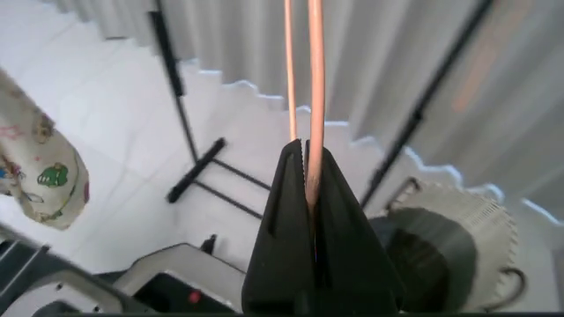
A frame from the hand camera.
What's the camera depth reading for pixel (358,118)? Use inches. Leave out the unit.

55.6

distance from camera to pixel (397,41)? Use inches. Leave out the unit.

41.8

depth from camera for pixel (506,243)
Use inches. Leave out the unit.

29.4

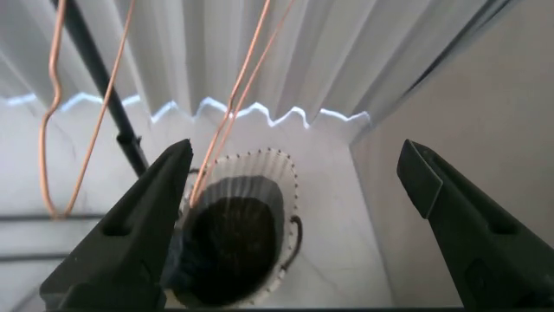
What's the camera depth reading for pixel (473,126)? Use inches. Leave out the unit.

33.7

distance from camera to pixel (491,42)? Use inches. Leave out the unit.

32.2

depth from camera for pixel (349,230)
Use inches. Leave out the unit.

48.7

